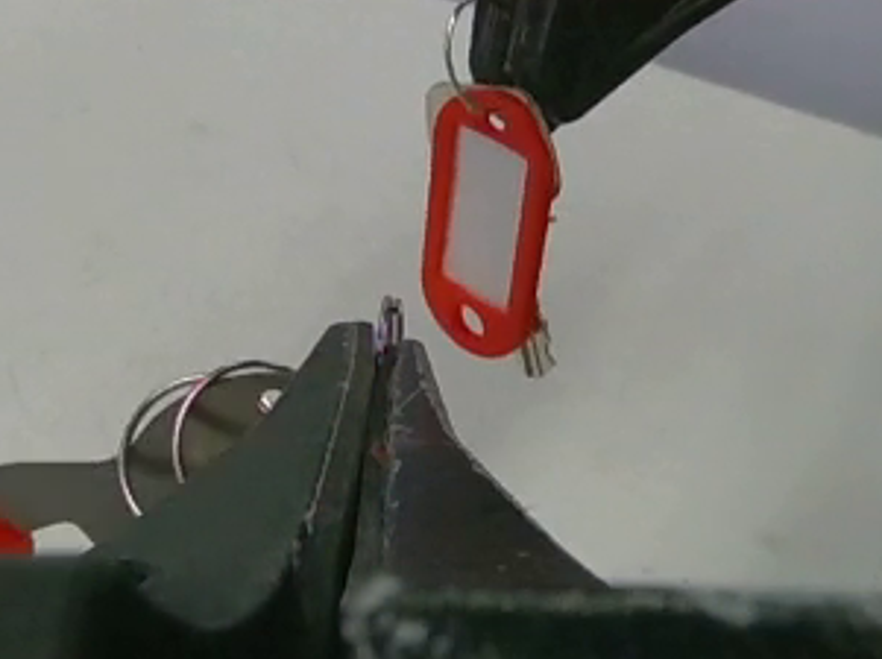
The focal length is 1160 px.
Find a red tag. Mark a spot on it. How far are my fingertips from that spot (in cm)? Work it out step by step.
Where the fingertips would meet: pixel (373, 359), depth ≈ 14.9 cm
Red tag: pixel (493, 153), depth ≈ 17.1 cm
Ahead = object depth - fingertip depth = 17.1 - 14.9 = 2.2 cm
Right of the fingertips ≈ 1.7 cm
Down from the fingertips ≈ -2.8 cm
Distance = √(ahead² + right² + down²) = √(2.2² + 1.7² + (-2.8)²) = 3.9 cm
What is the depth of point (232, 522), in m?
0.085
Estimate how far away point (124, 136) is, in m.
0.698
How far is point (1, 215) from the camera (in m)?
0.633
